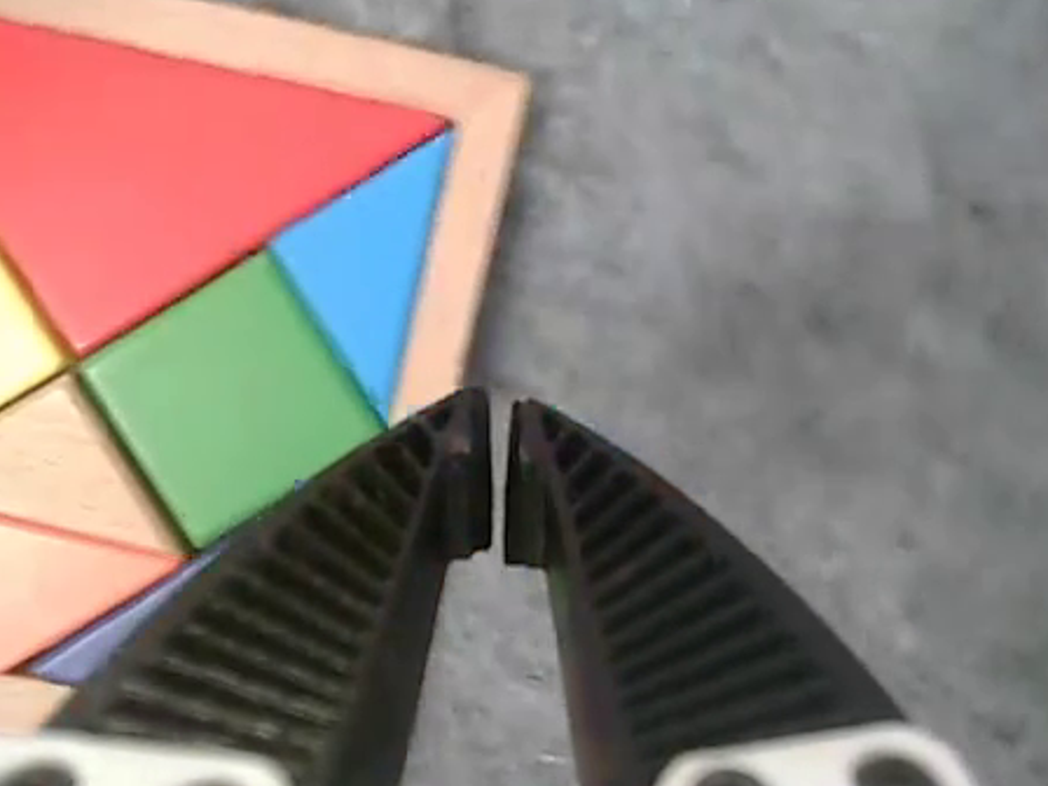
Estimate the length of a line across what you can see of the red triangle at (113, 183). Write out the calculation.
True size ≈ 5.0 cm
Edge pixels: (76, 348), (143, 52)
Apparent size = √((143 - 76)² + (348 - 52)²) = 303 px
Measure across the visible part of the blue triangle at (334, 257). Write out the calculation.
True size ≈ 2.5 cm
Edge pixels: (270, 243), (420, 277)
Apparent size = √((420 - 270)² + (277 - 243)²) = 154 px
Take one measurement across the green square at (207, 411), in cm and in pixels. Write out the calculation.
True size ≈ 3.7 cm
Edge pixels: (134, 460), (322, 336)
Apparent size = √((322 - 134)² + (460 - 336)²) = 225 px
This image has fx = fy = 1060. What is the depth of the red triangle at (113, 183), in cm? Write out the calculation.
Distance from the camera = focal length · true size / apparent size = 1060 · 5.0 / 303 = 17.5 cm
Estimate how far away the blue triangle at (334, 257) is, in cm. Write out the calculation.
Distance from the camera = focal length · true size / apparent size = 1060 · 2.5 / 154 = 17.2 cm
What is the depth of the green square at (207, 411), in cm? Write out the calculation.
Distance from the camera = focal length · true size / apparent size = 1060 · 3.7 / 225 = 17.4 cm
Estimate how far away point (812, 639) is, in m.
0.09
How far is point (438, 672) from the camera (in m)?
0.19
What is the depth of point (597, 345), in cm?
18.4
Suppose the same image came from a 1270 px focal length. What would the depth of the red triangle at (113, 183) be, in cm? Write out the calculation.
Distance from the camera = focal length · true size / apparent size = 1270 · 5.0 / 303 = 21.0 cm
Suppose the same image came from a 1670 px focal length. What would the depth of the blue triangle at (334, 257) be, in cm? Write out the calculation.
Distance from the camera = focal length · true size / apparent size = 1670 · 2.5 / 154 = 27.1 cm
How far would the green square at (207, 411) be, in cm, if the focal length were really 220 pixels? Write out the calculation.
Distance from the camera = focal length · true size / apparent size = 220 · 3.7 / 225 = 3.6 cm
